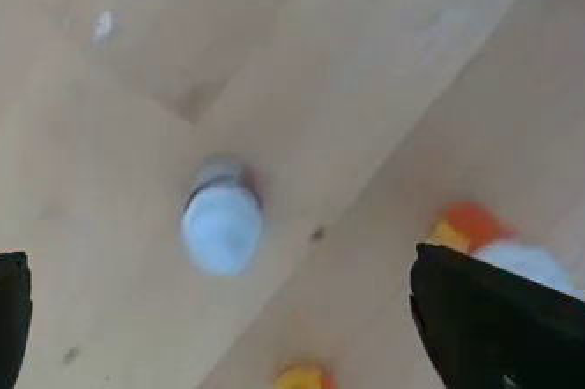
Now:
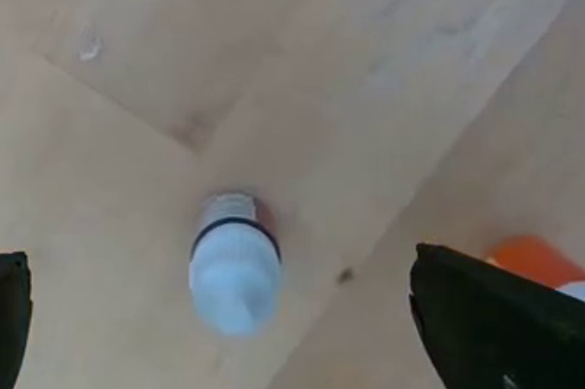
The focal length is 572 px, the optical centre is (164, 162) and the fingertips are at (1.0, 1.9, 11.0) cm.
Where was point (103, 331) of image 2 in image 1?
[106, 279]
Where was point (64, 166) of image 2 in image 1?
[74, 134]
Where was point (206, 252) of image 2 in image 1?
[198, 209]
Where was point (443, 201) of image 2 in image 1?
[404, 171]
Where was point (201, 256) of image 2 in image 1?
[194, 212]
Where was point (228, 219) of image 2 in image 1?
[219, 181]
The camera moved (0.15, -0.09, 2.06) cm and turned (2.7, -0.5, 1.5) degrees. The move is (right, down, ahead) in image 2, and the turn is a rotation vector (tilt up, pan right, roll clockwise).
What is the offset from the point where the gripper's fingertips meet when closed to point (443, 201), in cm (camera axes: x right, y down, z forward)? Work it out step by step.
Same point in image 1: (404, 171)
Lens distortion: small
Corrected for the turn = (404, 171) rotated by (-2.7, 0.5, -1.5) degrees = (411, 192)
Disparity in x = 411 − 443 = -32 px
Pixels from centre = 411 − 164 = 247 px
Depth = (focal length × move right − pixels from centre × move ahead) / disparity = (572 × 0.15 − 247 × 2.06) / (-32) = (85.8 − 508.82) / (-32) = -423.02 / (-32) = 13.2 cm
Right of the camera = (x − centre x) × depth / focal length = (443 − 164) × 13.2 / 572 = 6.4 cm
Down from the camera = (y − centre y) × depth / focal length = (201 − 162) × 13.2 / 572 = 0.9 cm
From the fingertips = (right, down, depth) − fingertips = (6.4, 0.9, 13.2) − (1.0, 1.9, 11.0) = (5.4, -1.0, 2.2) cm
Between the fingers? no
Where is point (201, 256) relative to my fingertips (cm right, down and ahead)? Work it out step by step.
Same point in image 1: (194, 212)
Lens distortion: small
Corrected for the turn = (194, 212) rotated by (-2.7, 0.5, -1.5) degrees = (201, 238)
Disparity in y = 238 − 256 = -18 px
Pixels from centre = 238 − 162 = 76 px
Depth = (focal length × move down − pixels from centre × move ahead) / disparity = (572 × (-0.09) − 76 × 2.06) / (-18) = (-51.48 − 156.56) / (-18) = -208.04 / (-18) = 11.6 cm
Right of the camera = (x − centre x) × depth / focal length = (201 − 164) × 11.6 / 572 = 0.8 cm
Down from the camera = (y − centre y) × depth / focal length = (256 − 162) × 11.6 / 572 = 1.9 cm
From the fingertips = (right, down, depth) − fingertips = (0.8, 1.9, 11.6) − (1.0, 1.9, 11.0) = (-0.2, 0.0, 0.6) cm
Between the fingers? maybe
